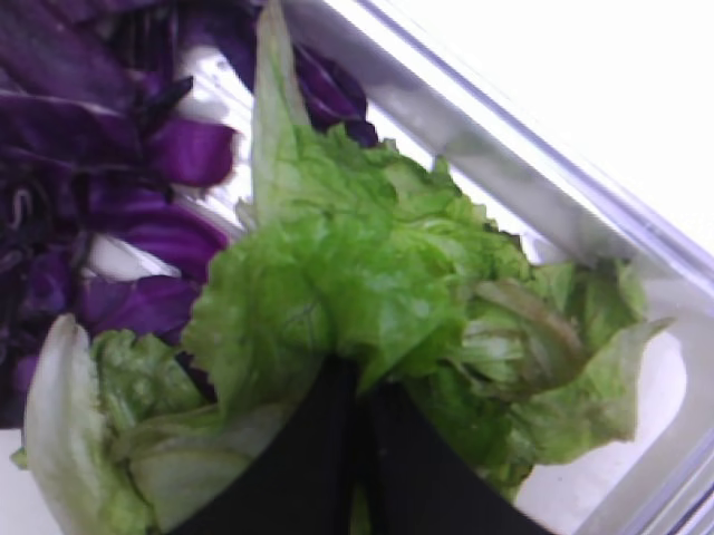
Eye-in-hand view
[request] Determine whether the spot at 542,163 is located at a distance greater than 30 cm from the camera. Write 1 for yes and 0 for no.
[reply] 0
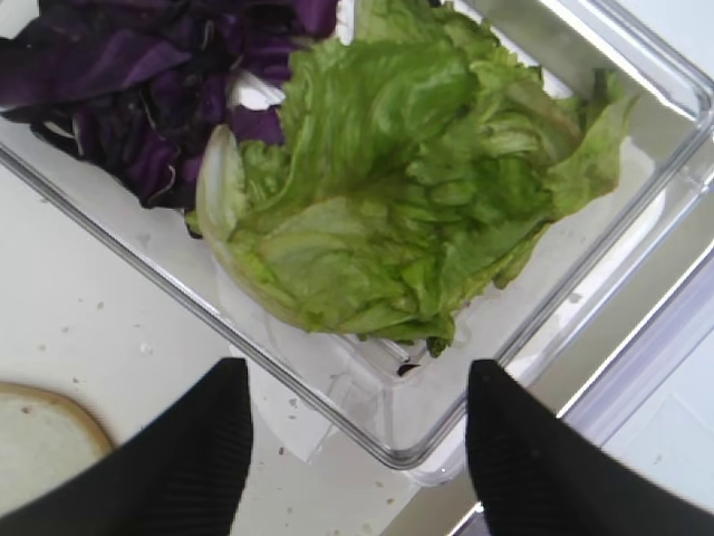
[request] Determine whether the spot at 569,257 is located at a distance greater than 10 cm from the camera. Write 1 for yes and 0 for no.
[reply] 1
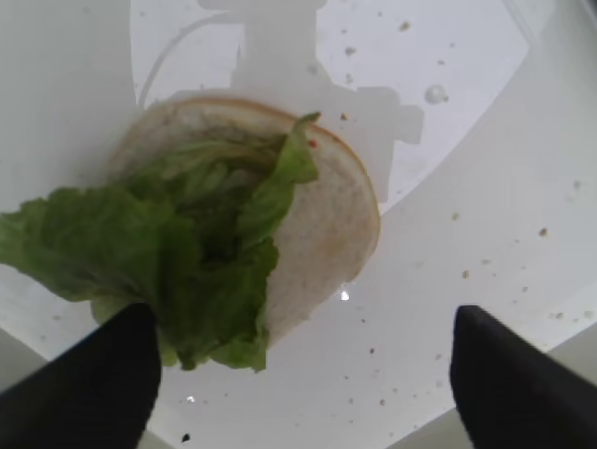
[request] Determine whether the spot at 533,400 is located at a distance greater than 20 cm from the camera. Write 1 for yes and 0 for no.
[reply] 0
